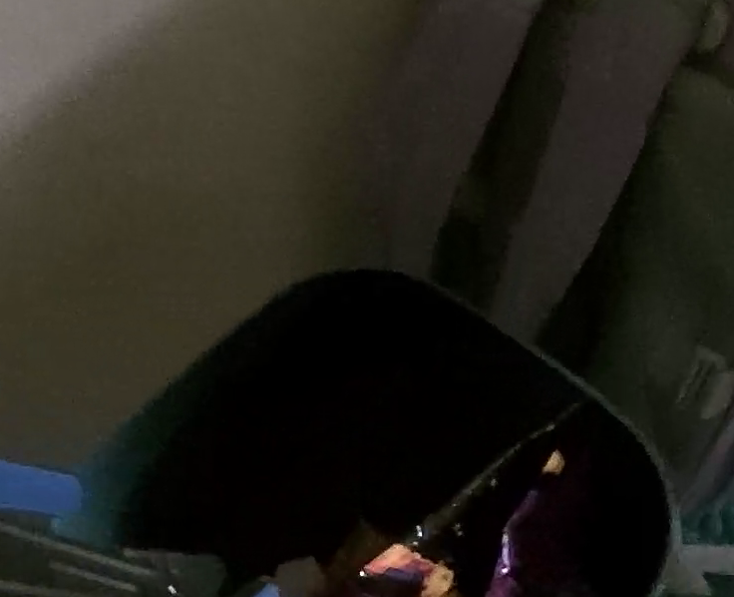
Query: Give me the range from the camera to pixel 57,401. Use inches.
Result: 22.9 inches
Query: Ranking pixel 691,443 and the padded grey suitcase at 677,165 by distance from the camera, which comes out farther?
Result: pixel 691,443
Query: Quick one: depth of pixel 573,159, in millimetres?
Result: 359 millimetres
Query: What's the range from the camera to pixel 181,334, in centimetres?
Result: 60.2 centimetres
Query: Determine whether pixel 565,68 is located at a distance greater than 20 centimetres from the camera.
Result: yep
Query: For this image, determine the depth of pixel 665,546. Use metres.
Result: 0.240 metres
